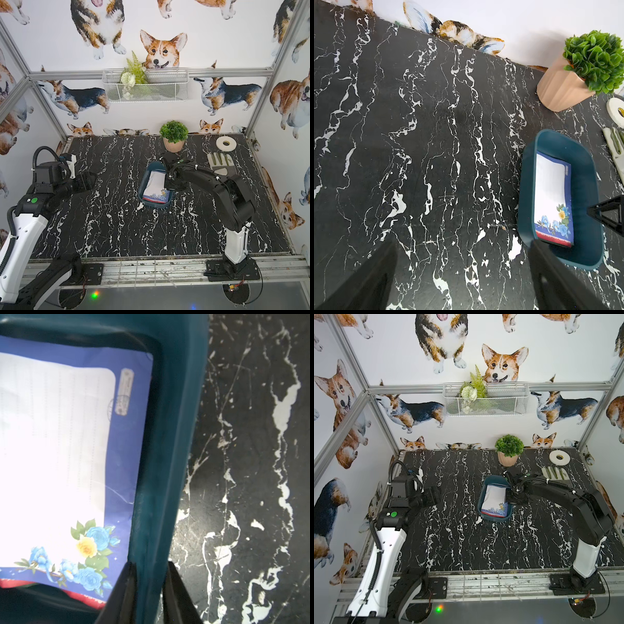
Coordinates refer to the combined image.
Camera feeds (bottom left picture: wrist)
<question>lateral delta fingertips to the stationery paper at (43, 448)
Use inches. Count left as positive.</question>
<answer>+2.7</answer>
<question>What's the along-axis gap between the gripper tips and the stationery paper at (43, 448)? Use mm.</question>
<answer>42</answer>
